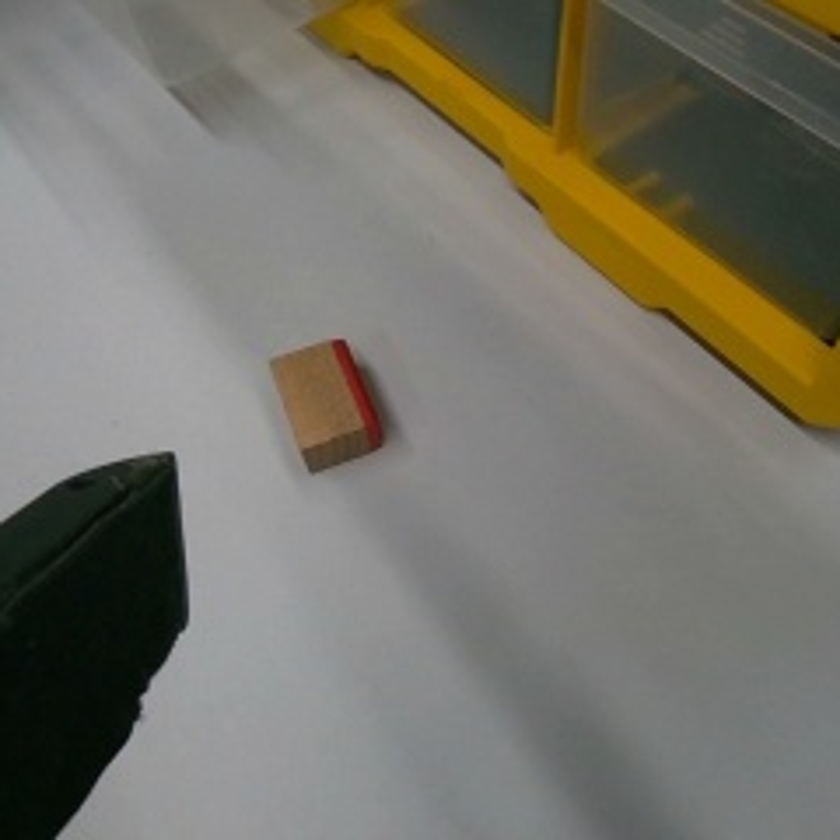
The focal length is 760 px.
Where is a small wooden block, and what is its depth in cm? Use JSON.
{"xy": [316, 376], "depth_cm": 22.9}
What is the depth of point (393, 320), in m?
0.260
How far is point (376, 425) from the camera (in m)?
0.225
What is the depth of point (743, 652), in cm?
19.7
